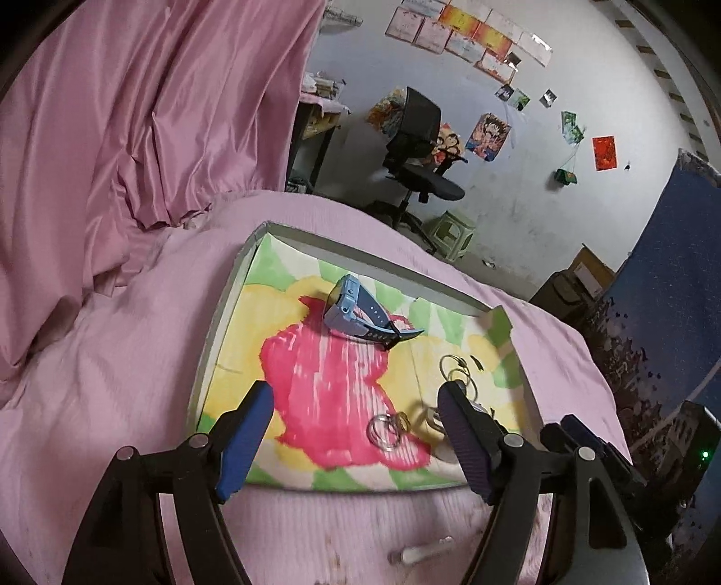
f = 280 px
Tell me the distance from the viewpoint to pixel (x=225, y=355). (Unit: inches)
Approx. 7.5 inches.

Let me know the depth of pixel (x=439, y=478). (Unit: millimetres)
Approx. 179 millimetres.

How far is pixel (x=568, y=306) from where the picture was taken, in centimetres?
Approx. 116.9 centimetres.

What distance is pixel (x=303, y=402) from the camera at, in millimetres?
Approx. 198 millimetres.

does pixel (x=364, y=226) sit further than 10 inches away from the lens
Yes.

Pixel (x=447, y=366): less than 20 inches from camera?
Yes.

